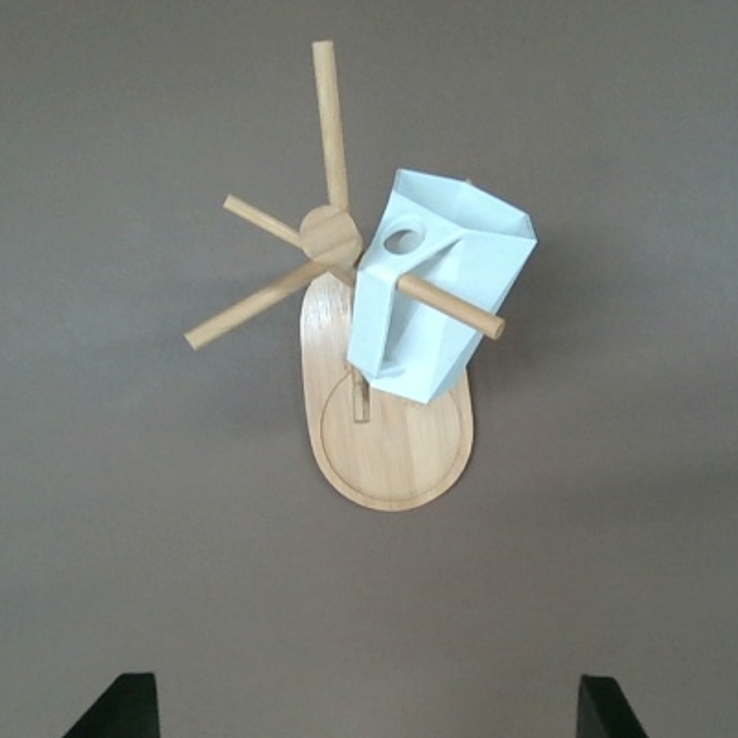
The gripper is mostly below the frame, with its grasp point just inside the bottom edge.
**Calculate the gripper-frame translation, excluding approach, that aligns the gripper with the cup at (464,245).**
3.4 centimeters to the right and 14.1 centimeters up

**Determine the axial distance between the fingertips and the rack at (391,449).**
Around 44.2 centimeters

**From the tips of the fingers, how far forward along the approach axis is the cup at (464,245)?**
Around 17.8 centimeters

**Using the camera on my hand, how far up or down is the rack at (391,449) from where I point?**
2.3 centimeters up

